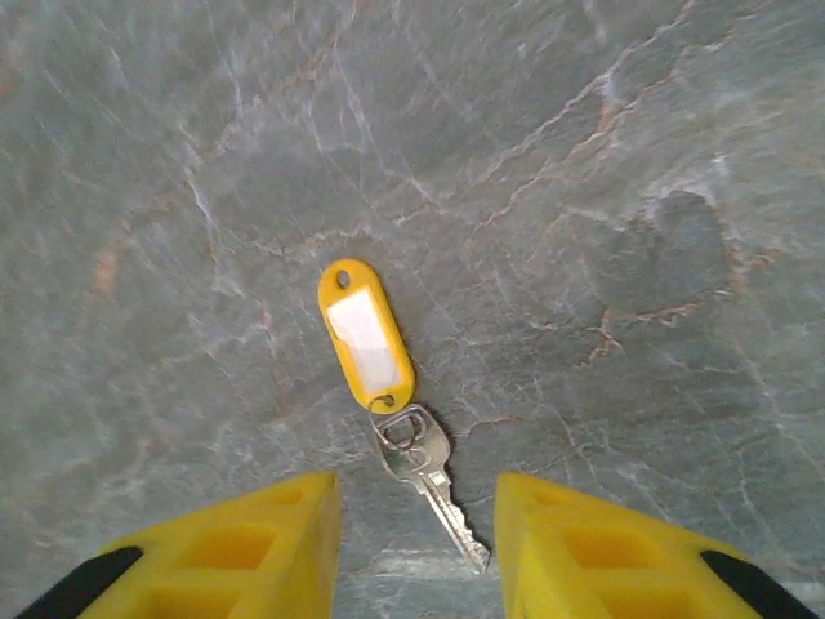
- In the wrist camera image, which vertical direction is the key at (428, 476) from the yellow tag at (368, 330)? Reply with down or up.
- down
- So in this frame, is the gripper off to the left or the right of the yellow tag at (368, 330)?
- right
